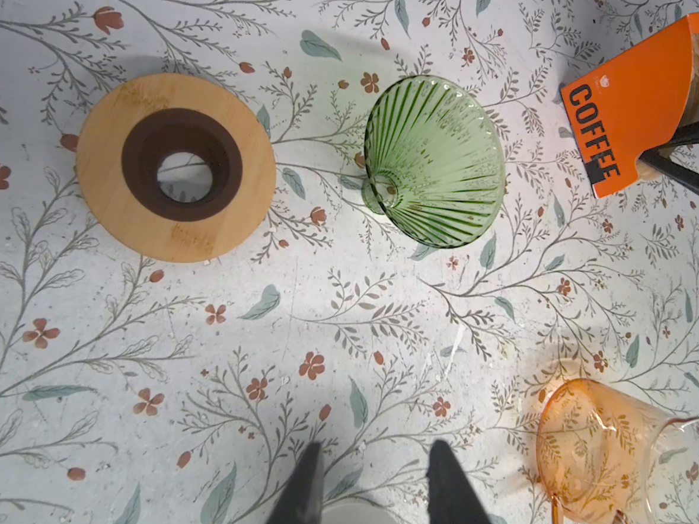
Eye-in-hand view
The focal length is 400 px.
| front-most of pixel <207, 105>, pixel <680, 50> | pixel <207, 105> |
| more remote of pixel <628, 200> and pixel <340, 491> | pixel <628, 200> |
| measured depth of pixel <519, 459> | 32 cm |
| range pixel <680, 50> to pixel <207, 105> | 36 cm |
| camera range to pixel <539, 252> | 35 cm |
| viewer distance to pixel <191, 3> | 26 cm |
